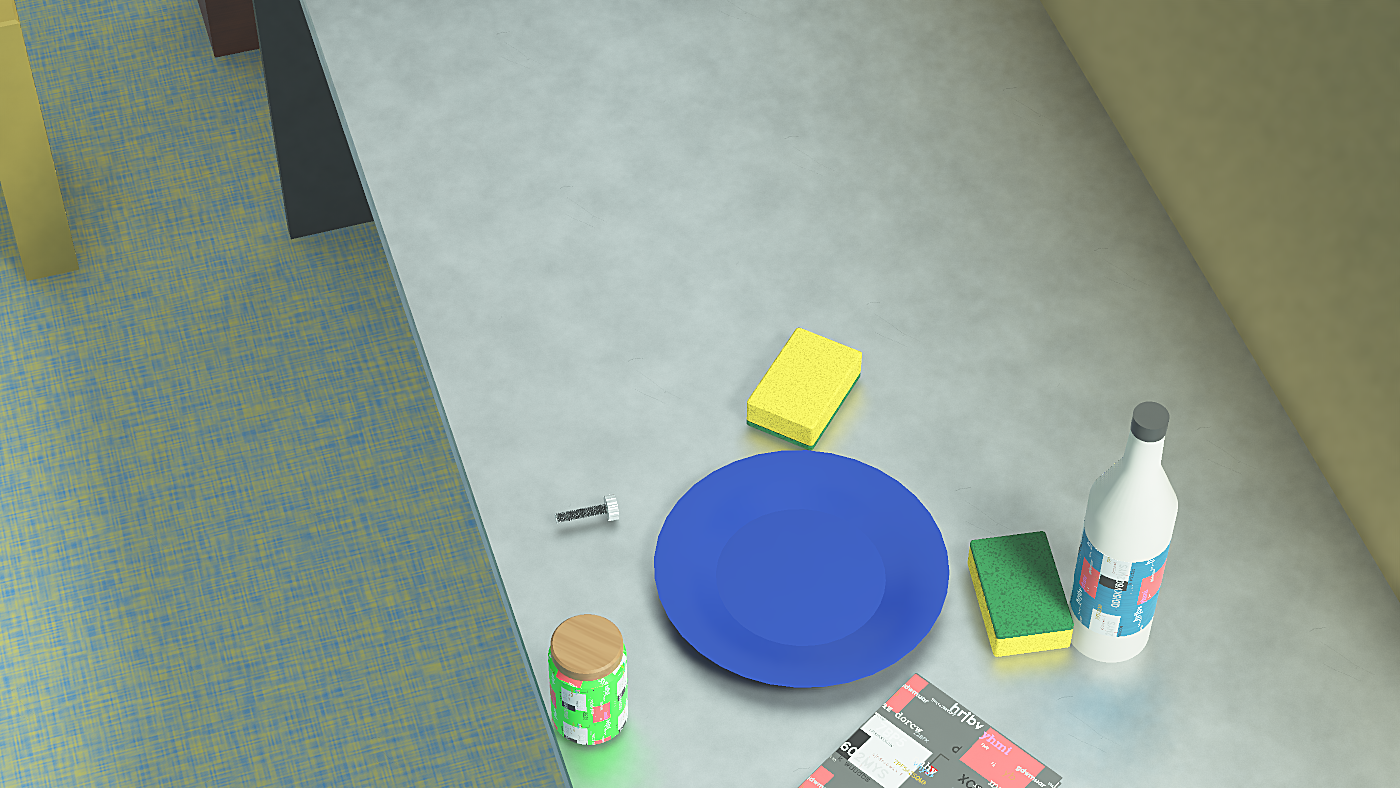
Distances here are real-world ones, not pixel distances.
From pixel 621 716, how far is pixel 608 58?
2.846 feet

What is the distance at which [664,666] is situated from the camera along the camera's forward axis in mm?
2453

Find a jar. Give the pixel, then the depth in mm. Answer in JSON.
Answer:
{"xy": [588, 679], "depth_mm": 2320}

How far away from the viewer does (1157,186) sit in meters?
2.831

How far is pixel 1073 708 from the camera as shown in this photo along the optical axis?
95.57 inches

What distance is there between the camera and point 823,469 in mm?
2579

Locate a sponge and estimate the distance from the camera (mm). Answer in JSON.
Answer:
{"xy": [1020, 594], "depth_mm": 2465}

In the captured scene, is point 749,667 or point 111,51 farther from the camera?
point 111,51

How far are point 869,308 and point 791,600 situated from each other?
372 mm

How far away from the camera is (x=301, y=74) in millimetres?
3665

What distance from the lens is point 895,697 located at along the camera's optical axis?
2421mm

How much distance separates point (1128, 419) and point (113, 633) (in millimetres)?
1430

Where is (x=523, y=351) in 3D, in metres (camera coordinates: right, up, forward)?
(-0.174, 0.042, 2.694)

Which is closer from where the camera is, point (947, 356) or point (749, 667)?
point (749, 667)

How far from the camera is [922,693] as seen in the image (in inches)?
95.45

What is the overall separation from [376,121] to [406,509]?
2.645 feet

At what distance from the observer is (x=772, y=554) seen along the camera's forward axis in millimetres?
2530

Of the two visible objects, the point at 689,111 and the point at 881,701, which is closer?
the point at 881,701

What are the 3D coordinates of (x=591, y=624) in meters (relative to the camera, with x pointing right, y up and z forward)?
(-0.093, -0.197, 2.344)
